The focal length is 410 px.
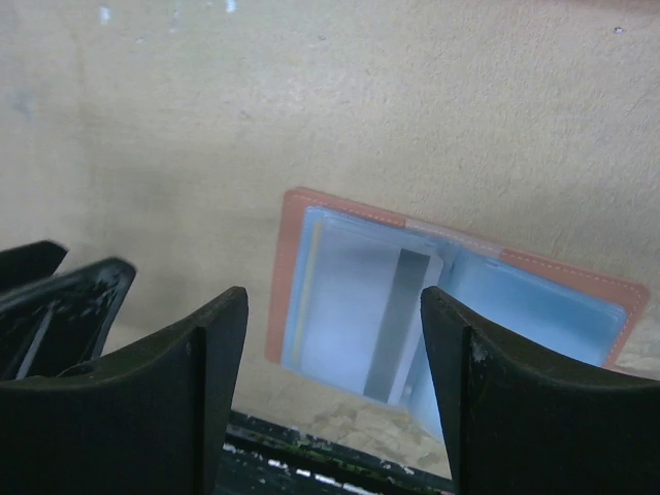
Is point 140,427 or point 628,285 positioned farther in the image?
point 628,285

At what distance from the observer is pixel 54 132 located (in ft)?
0.762

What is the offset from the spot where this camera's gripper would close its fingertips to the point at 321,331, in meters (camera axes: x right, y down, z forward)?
(-0.007, 0.024, 0.056)

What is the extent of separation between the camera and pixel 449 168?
6.72 inches

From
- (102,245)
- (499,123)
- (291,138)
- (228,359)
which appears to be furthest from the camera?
(102,245)

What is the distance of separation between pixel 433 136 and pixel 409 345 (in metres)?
0.096

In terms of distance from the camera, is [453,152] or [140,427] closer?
[140,427]

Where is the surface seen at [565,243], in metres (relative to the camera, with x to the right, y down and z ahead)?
(0.094, -0.004, 0.166)

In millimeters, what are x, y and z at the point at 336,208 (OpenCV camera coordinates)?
(0, -21, 193)

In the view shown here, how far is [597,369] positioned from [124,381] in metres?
0.085

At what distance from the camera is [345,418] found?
0.235 metres

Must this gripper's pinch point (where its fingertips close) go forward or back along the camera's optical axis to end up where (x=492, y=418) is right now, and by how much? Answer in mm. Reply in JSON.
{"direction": "back", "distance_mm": 66}

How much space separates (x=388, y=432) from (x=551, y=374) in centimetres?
17.6

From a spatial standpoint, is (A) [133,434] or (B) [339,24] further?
(B) [339,24]

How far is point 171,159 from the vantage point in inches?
8.38

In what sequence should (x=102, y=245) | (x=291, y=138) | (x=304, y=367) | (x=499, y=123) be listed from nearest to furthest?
(x=499, y=123), (x=291, y=138), (x=304, y=367), (x=102, y=245)

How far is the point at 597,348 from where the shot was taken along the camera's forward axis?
0.151 m

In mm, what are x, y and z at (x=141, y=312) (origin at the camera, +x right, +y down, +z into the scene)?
(-126, 39, 259)

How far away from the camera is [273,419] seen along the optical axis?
0.254m

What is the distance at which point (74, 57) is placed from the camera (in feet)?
0.693

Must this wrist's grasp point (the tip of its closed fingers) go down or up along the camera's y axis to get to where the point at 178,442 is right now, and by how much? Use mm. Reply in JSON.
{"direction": "down", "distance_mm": 25}

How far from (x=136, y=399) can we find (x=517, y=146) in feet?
0.508

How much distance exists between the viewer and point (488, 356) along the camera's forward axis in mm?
86

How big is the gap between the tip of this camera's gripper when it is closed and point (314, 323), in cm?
6.1

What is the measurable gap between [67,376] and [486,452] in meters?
0.085

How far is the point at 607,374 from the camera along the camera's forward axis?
7.1 centimetres

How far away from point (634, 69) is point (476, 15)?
5.8 cm
